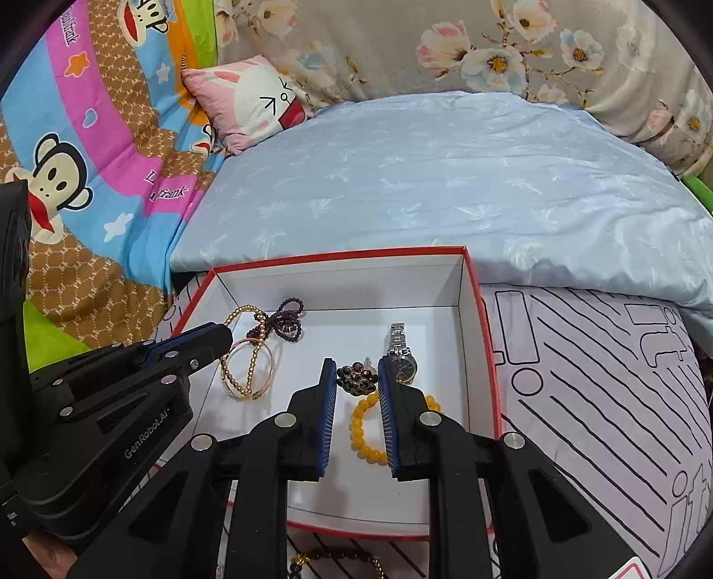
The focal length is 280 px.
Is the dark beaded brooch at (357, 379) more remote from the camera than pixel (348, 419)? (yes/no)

no

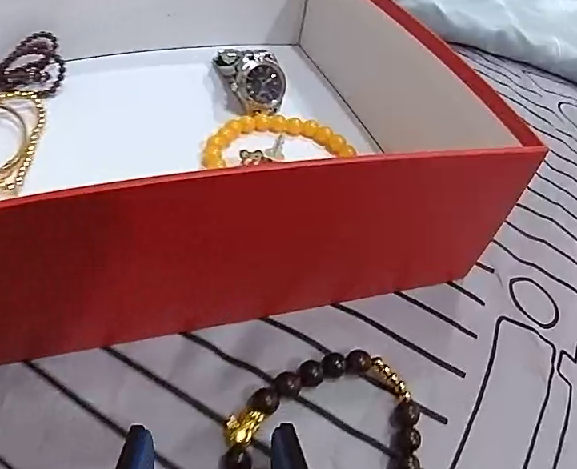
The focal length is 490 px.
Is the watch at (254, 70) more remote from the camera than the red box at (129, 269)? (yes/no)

yes

